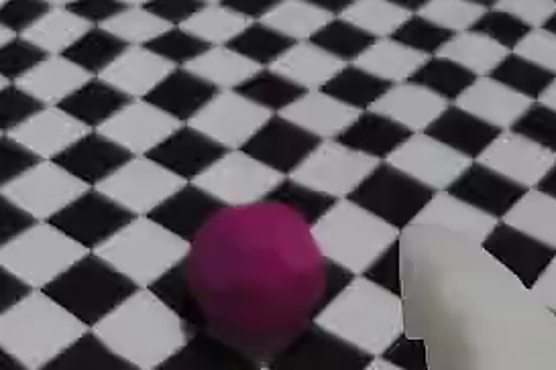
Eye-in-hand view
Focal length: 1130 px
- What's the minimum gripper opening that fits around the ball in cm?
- 3.4 cm
